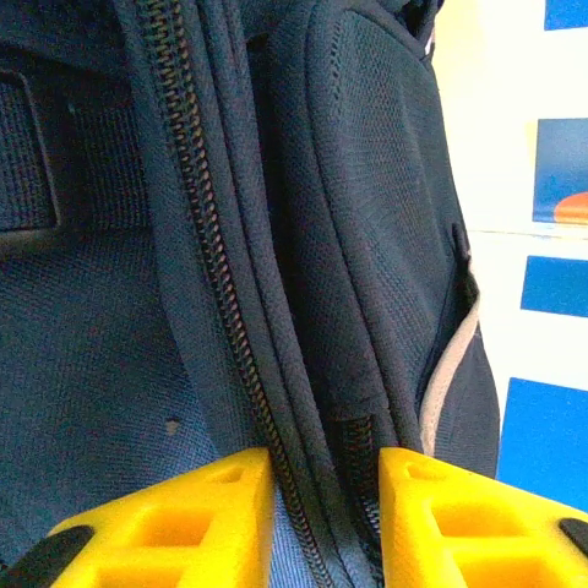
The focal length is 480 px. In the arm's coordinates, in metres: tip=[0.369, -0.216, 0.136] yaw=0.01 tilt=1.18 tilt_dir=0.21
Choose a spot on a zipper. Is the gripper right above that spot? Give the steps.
Zipper: pixel (162, 21)
Spot straight below the gripper: (324, 472)
Gap right in the image ≈ -0.008 m
Gap up in the image ≈ 0.080 m
Image right, in the arm's axes = (cos(yaw), sin(yaw)) = (cos(0.01), sin(0.01)) = (1.000, 0.010)
Image up, in the arm's axes = (-sin(yaw), cos(yaw)) = (-0.010, 1.000)
Move = gap right × image right + gap up × image up = -0.008 × (1.000, 0.010) + 0.080 × (-0.010, 1.000) = (-0.009, 0.080) m
Target = tip + move = (0.369, -0.216) + (-0.009, 0.080) = (0.360, -0.136) m
Distance to move = √((-0.009)² + 0.080²) = 0.081 m
Lined up (within 0.02 m)? 0.081 ≥ 0.02, so no
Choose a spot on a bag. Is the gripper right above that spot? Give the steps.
Bag: pixel (197, 244)
Spot straight below the gripper: (324, 472)
Gap right in the image ≈ -0.007 m
Gap up in the image ≈ 0.045 m
Image right, in the arm's axes = (cos(yaw), sin(yaw)) = (cos(0.01), sin(0.01)) = (1.000, 0.010)
Image up, in the arm's axes = (-sin(yaw), cos(yaw)) = (-0.010, 1.000)
Move = gap right × image right + gap up × image up = -0.007 × (1.000, 0.010) + 0.045 × (-0.010, 1.000) = (-0.007, 0.045) m
Target = tip + move = (0.369, -0.216) + (-0.007, 0.045) = (0.362, -0.171) m
Distance to move = √((-0.007)² + 0.045²) = 0.046 m
Lined up (within 0.02 m)? 0.046 ≥ 0.02, so no
